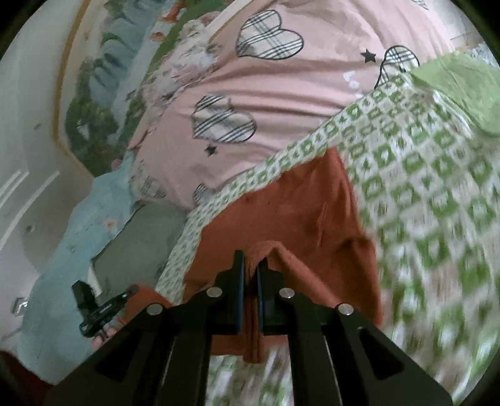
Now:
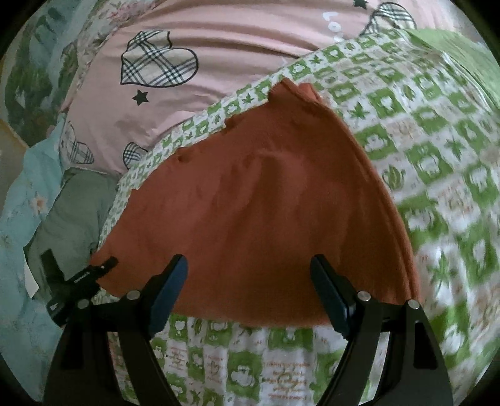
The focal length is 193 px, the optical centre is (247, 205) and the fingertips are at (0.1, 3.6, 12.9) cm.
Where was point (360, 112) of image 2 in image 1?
[366, 166]
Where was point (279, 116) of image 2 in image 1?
[315, 173]
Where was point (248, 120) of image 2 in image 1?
[296, 175]
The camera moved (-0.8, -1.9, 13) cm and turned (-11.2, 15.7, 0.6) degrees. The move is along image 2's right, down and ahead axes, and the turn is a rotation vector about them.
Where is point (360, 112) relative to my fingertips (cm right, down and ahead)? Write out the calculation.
In image 1: (366, 166)
Lens distortion: significant, but it mostly cancels in the depth
Corrected for the turn = (366, 166) rotated by (11.2, -15.7, -0.6) degrees = (306, 131)
Disparity in x = 306 - 360 = -54 px
Pixels from centre = 306 - 247 = 59 px
Depth = (focal length · move right - pixels from centre · move ahead) / disparity = (193 · (-0.8) - 59 · 13) / (-54) = (-154.4 - 767) / (-54) = -921.4 / (-54) = 17.1 cm
Right of the camera ≈ 12.7 cm
Down from the camera ≈ -10.5 cm
Offset = (right, down, depth) - fingertips = (12.7, -10.5, 17.1) - (0.1, 3.6, 12.9) = (12.6, -14.1, 4.2) cm
Would the fingertips close on that exact spot? no
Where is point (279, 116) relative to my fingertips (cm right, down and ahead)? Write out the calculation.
In image 1: (315, 173)
Lens distortion: too large to triangulate
Depth by eye ≈ 22.6 cm
Right of the camera ≈ 4.0 cm
Down from the camera ≈ -11.5 cm
Offset = (right, down, depth) - fingertips = (4.0, -11.5, 22.6) - (0.1, 3.6, 12.9) = (3.9, -15.1, 9.7) cm
Would the fingertips close on that exact spot? no
